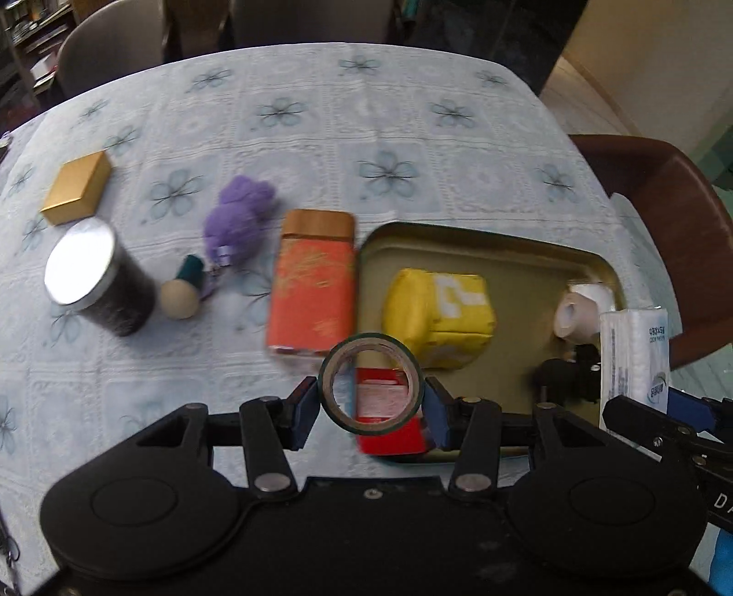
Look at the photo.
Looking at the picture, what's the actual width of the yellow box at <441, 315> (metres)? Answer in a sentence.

The real-world width of the yellow box at <441, 315> is close to 0.090 metres.

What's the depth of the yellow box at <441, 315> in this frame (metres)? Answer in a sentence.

The yellow box at <441, 315> lies at roughly 0.236 metres from the camera.

